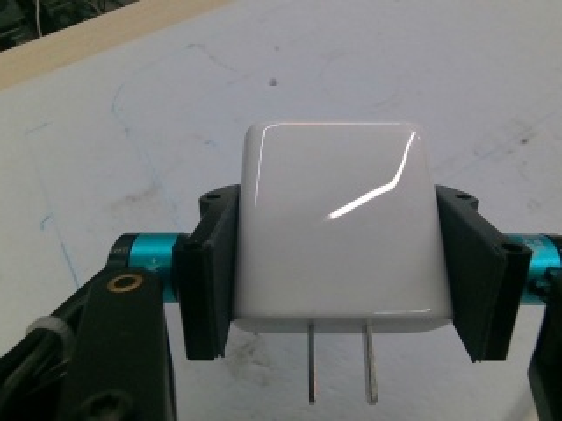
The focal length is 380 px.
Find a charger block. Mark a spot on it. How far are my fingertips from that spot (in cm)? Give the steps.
Where the fingertips would meet: at (334, 217), depth ≈ 11.2 cm
Charger block: at (339, 265), depth ≈ 7.6 cm
Forward = object depth − fingertip depth = 7.6 − 11.2 = -3.6 cm
Right of the fingertips ≈ -0.2 cm
Down from the fingertips ≈ 0.9 cm
Distance = √(forward² + right² + down²) = √((-3.6)² + (-0.2)² + 0.9²) = 3.7 cm
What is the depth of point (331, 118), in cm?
22.4
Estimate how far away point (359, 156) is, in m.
0.086
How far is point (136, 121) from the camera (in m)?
0.228
